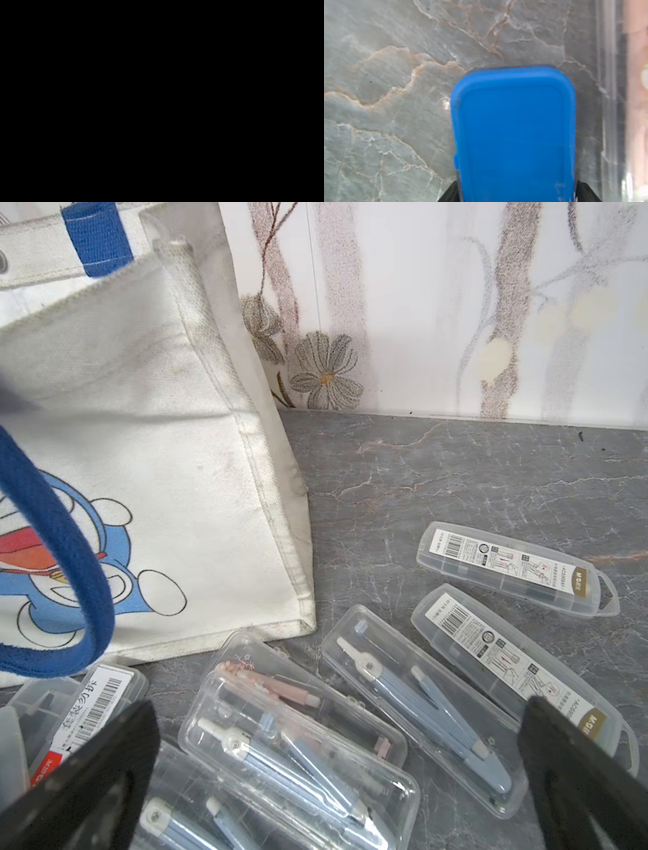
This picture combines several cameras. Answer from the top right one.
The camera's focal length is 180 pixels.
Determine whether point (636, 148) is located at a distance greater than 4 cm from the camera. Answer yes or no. yes
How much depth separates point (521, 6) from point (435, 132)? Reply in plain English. by 2.5 cm
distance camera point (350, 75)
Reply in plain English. Point (350, 75) sits about 9.7 cm away.
